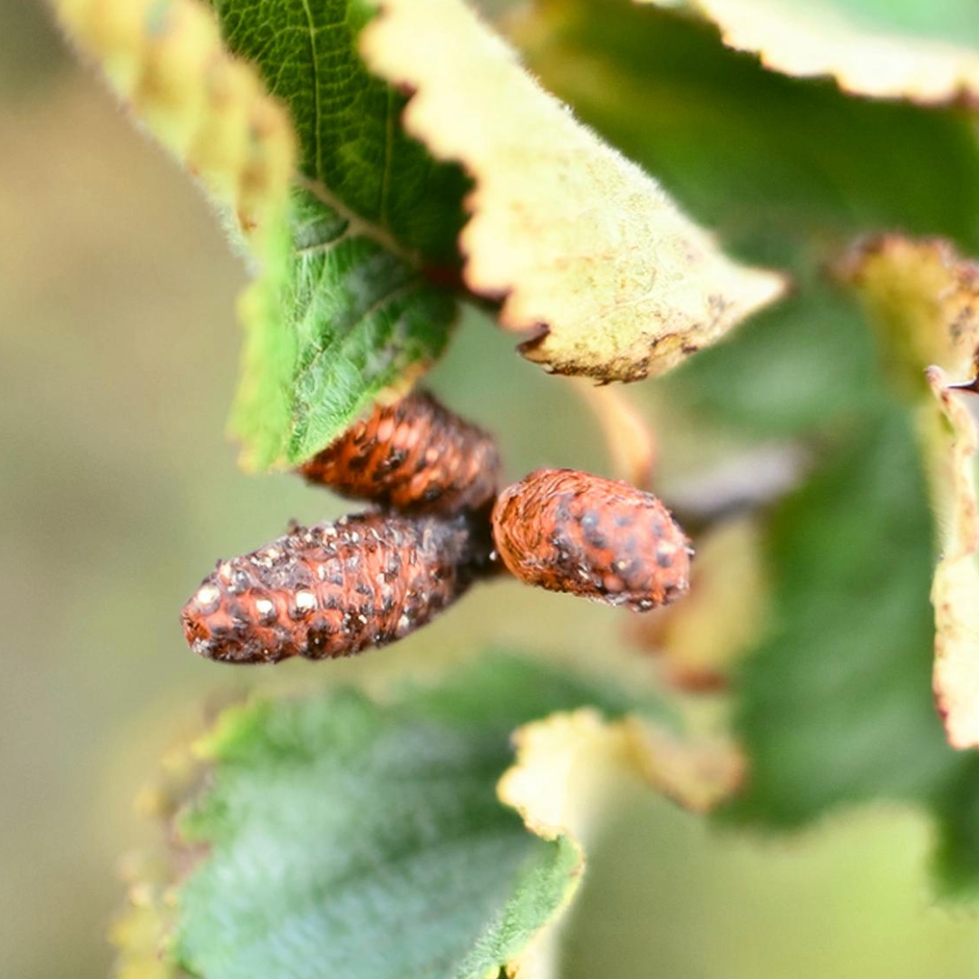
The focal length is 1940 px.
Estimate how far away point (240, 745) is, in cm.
10.6
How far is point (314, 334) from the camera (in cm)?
8.4
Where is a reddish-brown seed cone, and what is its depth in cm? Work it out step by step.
Position in the image: (334, 586)
Endpoints: (184, 627), (489, 546)
Apparent size = √((489 − 184)² + (627 − 546)²) = 316 px
Physical size ≈ 1.3 cm
Depth = focal length × physical size ÷ apparent size = 1940 × 1.3 ÷ 316 = 8.0 cm
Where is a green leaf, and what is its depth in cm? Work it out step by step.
Position in the image: (346, 328)
Endpoints: (307, 457), (372, 240)
Apparent size = √((372 − 307)² + (457 − 240)²) = 227 px
Physical size ≈ 1.0 cm
Depth = focal length × physical size ÷ apparent size = 1940 × 1.0 ÷ 227 = 8.5 cm
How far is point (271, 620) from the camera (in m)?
0.08
